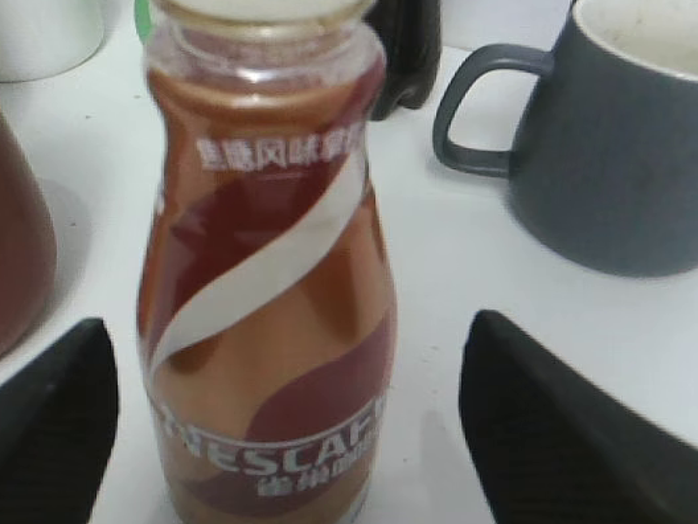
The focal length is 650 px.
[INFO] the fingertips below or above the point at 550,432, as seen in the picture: Above.
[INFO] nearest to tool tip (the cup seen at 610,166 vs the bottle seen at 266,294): The bottle.
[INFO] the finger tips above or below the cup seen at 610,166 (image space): Below.
